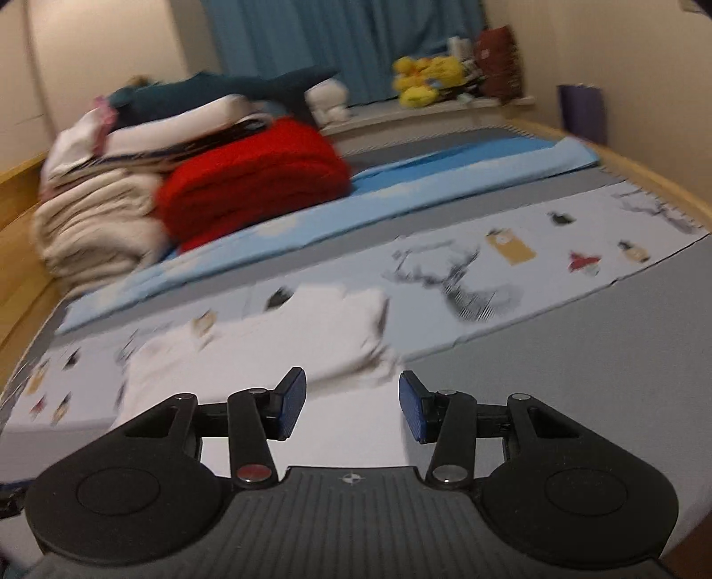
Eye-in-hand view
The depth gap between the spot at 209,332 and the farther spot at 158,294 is 188 mm.
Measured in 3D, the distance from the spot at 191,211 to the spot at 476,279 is 779 mm.
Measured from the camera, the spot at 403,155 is 1132 mm away.
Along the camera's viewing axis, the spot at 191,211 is 859 mm out.
